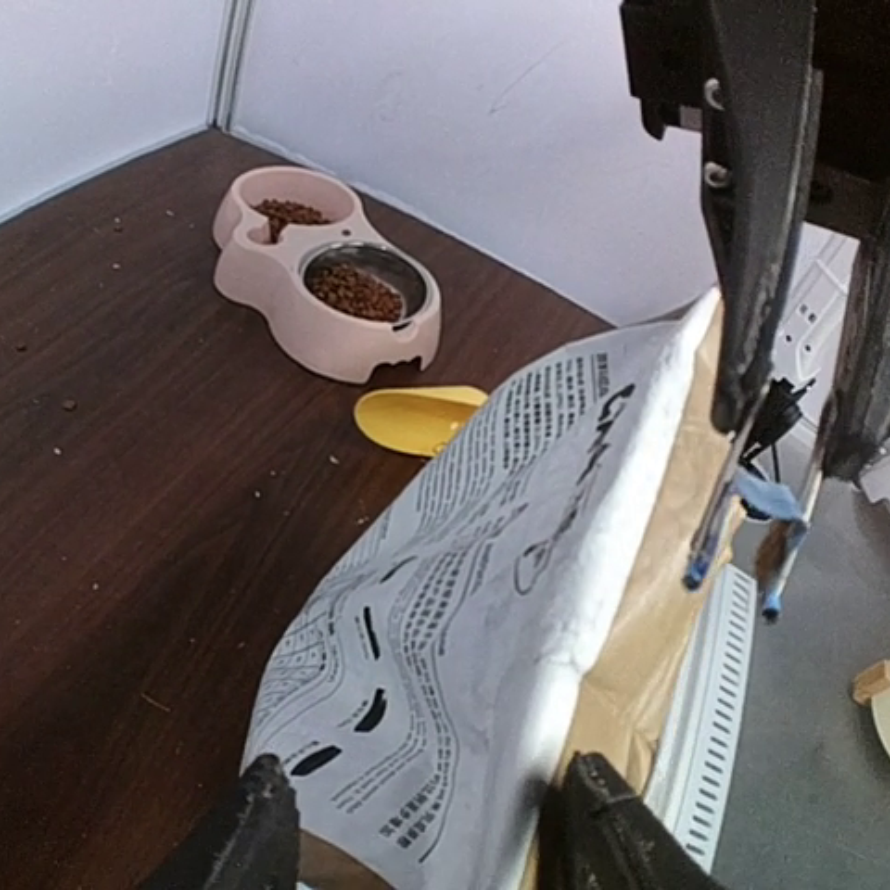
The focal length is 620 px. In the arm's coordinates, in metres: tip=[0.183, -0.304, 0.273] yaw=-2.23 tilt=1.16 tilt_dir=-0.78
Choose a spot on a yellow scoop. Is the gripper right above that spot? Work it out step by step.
Yellow scoop: pixel (412, 421)
Going straight down, the gripper lands at: (368, 827)
Error right in the image ≈ 0.049 m
Error up in the image ≈ 0.309 m
Image right, in the arm's axes = (cos(yaw), sin(yaw)) = (cos(-2.23), sin(-2.23)) = (-0.612, -0.790)
Image up, in the arm's axes = (-sin(yaw), cos(yaw)) = (0.790, -0.612)
Move = error right × image right + error up × image up = 0.049 × (-0.612, -0.790) + 0.309 × (0.790, -0.612) = (0.214, -0.228) m
New position = tip + move = (0.183, -0.304) + (0.214, -0.228) = (0.397, -0.532) m
Length of the move = √(0.214² + (-0.228)²) = 0.313 m
Lined up (within 0.02 m)? 0.313 ≥ 0.02, so no
